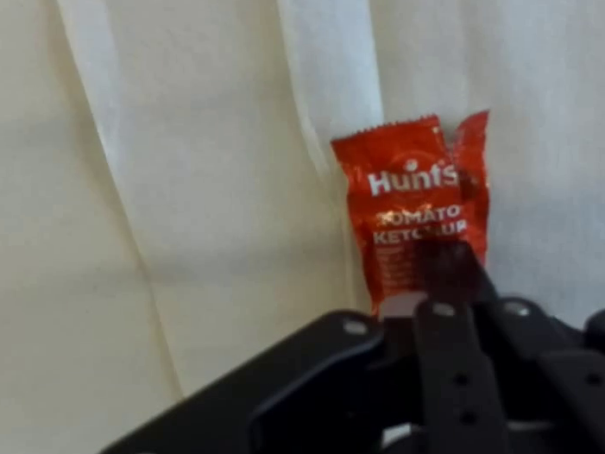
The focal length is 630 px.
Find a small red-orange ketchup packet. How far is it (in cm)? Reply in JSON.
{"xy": [419, 190], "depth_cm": 15.7}
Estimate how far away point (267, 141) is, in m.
0.165
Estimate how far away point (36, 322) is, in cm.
18.8
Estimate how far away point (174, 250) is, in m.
0.178
